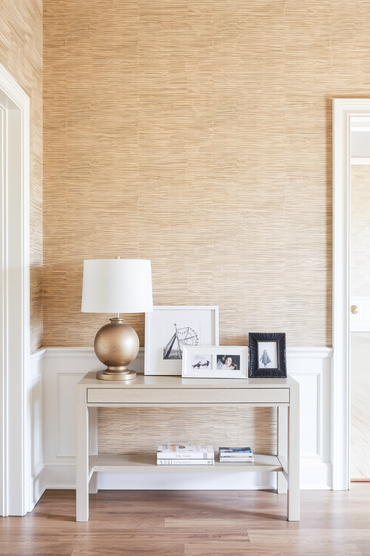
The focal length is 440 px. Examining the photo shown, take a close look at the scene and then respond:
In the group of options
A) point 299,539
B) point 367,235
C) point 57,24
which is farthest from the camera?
point 367,235

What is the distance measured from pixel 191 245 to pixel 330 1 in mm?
1664

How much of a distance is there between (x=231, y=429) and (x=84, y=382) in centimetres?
94

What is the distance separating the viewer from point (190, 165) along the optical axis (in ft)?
8.65

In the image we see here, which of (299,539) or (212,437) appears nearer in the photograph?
(299,539)

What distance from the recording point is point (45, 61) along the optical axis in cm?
263

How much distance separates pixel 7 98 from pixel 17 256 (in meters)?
0.78

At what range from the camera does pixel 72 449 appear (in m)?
2.63

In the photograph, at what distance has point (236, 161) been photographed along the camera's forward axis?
8.67 feet

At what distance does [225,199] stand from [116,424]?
148 cm

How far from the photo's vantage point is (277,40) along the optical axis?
2.64 meters

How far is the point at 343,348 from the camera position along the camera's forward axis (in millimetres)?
2639

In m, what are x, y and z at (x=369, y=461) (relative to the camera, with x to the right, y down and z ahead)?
(1.24, 1.23, 2.99)

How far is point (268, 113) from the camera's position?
2.64 meters

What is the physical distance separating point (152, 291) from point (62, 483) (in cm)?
126

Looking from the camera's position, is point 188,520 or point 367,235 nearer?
point 188,520

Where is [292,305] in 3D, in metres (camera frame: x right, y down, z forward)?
(0.65, 0.16, 2.65)

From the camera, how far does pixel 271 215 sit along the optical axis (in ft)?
8.70

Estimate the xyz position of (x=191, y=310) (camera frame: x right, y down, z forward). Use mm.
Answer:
(40, 188, 2561)

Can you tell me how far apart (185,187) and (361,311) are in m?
2.87

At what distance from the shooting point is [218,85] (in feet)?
8.64

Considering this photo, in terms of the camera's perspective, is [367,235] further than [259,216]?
Yes

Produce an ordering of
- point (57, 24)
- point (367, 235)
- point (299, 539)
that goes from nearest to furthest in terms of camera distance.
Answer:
point (299, 539) → point (57, 24) → point (367, 235)
